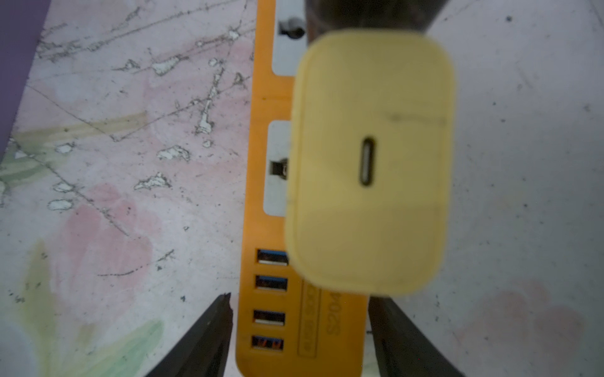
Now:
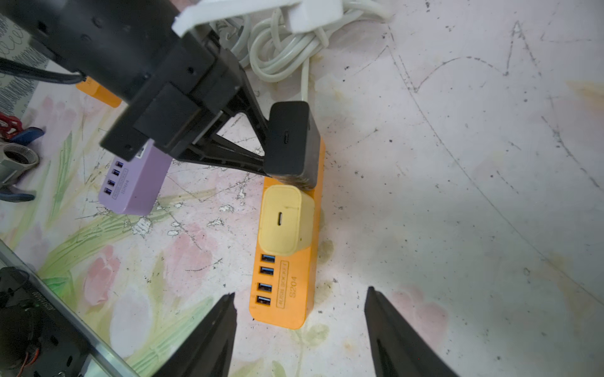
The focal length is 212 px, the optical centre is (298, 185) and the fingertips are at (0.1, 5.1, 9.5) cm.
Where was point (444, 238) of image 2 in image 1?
[591, 200]
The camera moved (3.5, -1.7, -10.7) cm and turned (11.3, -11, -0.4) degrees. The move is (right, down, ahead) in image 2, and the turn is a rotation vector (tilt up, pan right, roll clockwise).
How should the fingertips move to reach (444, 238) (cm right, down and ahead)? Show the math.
In image 1: (591, 200)
Lens distortion: small
Without the rotation = (591, 200) rotated by (-11.3, 11, 0.4) degrees = (775, 262)
Parallax in x = 775 - 444 = 331 px
Pixels from centre = 775 - 298 = 477 px
Depth = (focal length · move right - pixels from centre · move ahead) / parallax = (212 · 3.5 - 477 · (-10.7)) / 331 = (742 - (-5103.9)) / 331 = 5845.9 / 331 = 17.7 cm
Right of the camera ≈ 12.2 cm
Down from the camera ≈ 4.2 cm
From the fingertips = (right, down, depth) - fingertips = (12.2, 4.2, 17.7) - (0.1, 5.1, 9.5) = (12.1, -0.9, 8.2) cm
If I closed now, would that point be between the fingertips? no
